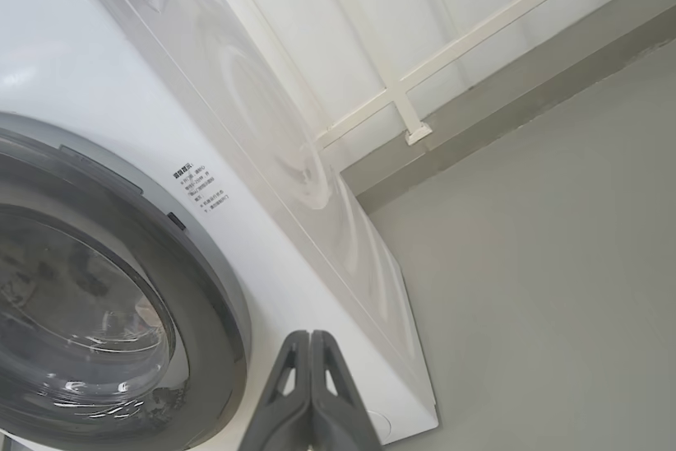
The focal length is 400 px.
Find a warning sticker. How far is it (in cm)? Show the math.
Position in the image: (202, 188)
Edges: (184, 164), (218, 206)
Span in the image = √((218 − 184)² + (206 − 164)²) = 54 px
Actual span ≈ 4.6 cm
Distance from the camera = focal length × actual span / span in the image = 400 × 4.6 / 54 = 34.1 cm
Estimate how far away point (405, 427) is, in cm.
52.9
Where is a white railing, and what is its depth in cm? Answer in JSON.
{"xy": [403, 82], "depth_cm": 96.2}
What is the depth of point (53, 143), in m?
0.315
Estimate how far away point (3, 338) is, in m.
0.521
